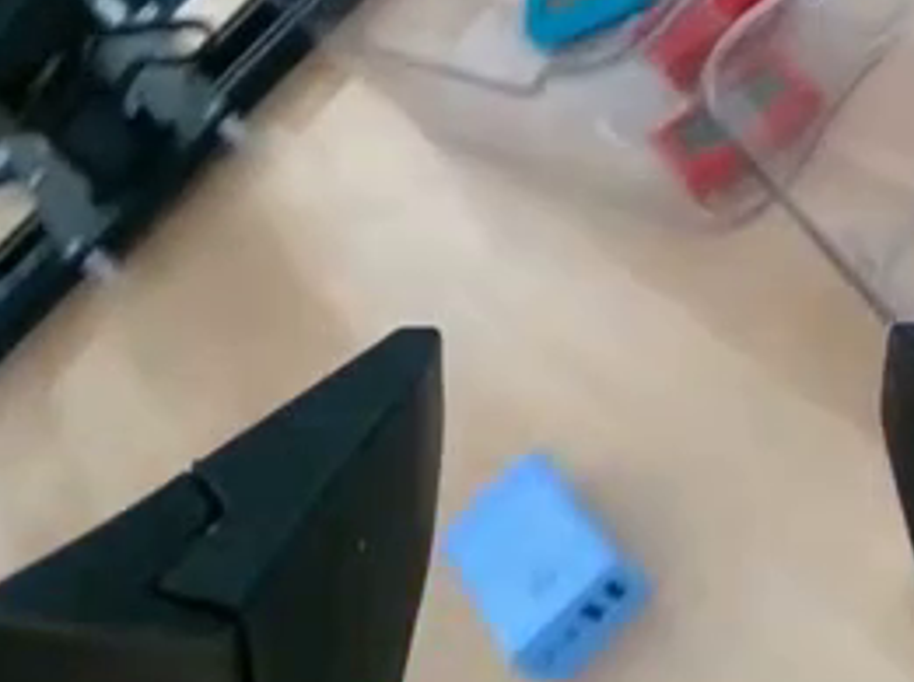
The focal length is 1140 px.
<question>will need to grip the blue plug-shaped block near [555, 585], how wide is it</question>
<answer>6.3 centimetres</answer>
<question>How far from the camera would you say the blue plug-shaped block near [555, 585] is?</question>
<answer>Estimated at 35.2 centimetres.</answer>
